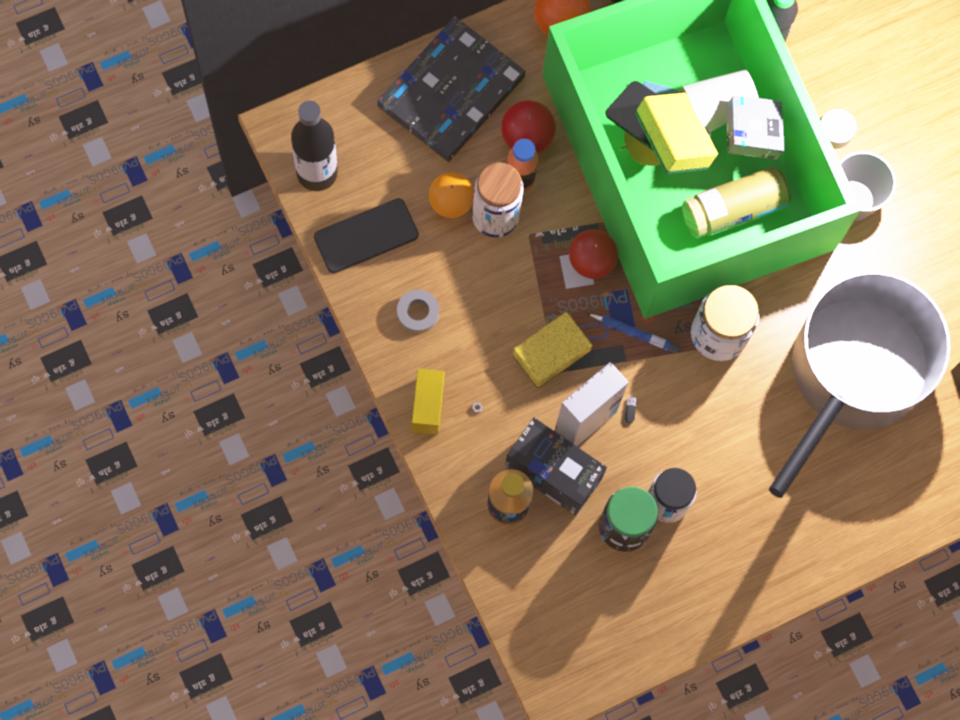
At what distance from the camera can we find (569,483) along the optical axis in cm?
278.7

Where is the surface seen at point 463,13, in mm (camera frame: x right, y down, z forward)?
(-27, -575, 3409)

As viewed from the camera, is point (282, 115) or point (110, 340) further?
point (110, 340)

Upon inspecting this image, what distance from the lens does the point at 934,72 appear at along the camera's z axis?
3051mm

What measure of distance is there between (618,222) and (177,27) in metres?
1.246

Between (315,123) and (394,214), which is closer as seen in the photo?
(315,123)

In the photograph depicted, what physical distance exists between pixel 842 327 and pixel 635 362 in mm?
302

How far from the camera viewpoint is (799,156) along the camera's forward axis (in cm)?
293.8

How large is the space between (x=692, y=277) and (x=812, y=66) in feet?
1.468

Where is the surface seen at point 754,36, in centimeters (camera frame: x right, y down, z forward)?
(39.4, -46.4, 294.5)

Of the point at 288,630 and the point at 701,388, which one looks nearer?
the point at 701,388

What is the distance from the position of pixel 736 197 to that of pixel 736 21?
0.277 metres

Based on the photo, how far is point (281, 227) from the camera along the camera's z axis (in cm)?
368.3

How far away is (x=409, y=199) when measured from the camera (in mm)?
2971

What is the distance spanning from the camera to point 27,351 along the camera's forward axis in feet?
11.832

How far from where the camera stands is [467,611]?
3508 mm

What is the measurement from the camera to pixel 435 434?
2879 millimetres
